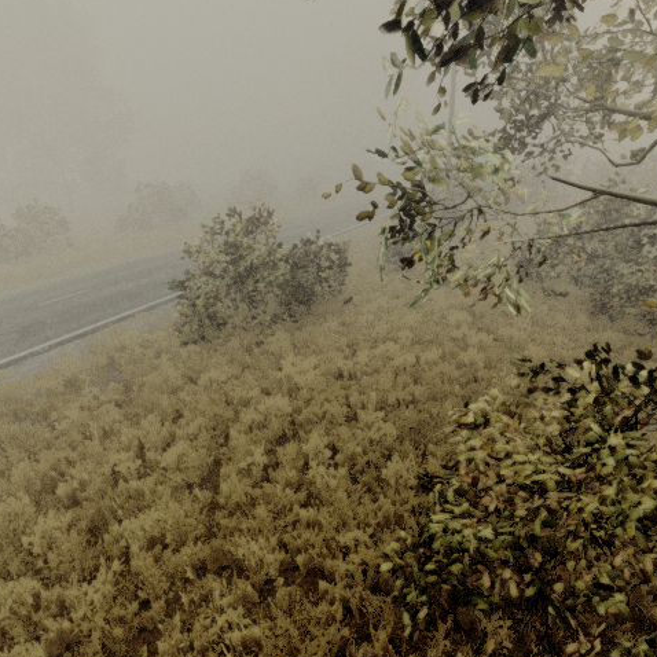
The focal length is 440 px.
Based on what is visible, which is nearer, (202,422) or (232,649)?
(232,649)

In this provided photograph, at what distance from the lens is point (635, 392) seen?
3.47m

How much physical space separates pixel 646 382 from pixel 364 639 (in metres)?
3.84

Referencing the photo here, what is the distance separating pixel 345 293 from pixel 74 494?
10.3 m

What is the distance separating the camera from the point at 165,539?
5.79 m

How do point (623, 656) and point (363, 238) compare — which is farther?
point (363, 238)

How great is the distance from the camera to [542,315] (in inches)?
444

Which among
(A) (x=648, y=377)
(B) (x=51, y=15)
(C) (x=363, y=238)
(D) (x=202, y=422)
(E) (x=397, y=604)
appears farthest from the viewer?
(B) (x=51, y=15)

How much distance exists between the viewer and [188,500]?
21.3 feet

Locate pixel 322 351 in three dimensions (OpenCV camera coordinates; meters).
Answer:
(-0.14, 0.58, 10.81)

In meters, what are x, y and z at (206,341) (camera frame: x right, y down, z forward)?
(-3.27, 0.38, 11.99)

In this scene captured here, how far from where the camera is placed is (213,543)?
542 centimetres

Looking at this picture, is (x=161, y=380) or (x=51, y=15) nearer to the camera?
(x=161, y=380)

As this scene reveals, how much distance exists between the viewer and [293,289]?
42.8ft

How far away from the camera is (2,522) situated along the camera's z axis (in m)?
5.80

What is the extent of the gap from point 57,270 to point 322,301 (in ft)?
52.3

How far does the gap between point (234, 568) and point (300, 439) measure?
2.79 meters

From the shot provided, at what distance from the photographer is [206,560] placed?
5.45m

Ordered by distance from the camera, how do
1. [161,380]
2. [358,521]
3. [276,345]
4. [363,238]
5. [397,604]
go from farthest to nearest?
[363,238], [276,345], [161,380], [358,521], [397,604]

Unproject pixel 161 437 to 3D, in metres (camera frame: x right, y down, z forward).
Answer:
(-3.01, 1.99, 7.98)
